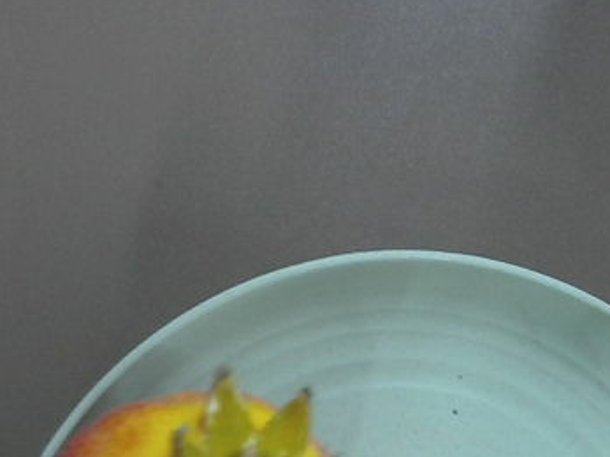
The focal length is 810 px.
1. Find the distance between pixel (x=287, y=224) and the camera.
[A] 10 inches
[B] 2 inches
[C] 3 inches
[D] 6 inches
A
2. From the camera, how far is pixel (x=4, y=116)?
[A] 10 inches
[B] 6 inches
A
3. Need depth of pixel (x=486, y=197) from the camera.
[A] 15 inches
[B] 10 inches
B
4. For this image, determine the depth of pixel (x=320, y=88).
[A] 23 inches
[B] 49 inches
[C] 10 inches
C
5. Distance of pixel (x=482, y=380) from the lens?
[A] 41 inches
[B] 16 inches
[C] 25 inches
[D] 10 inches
D
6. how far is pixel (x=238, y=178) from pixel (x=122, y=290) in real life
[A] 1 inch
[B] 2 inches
B
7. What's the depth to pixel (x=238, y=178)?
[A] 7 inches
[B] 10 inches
B
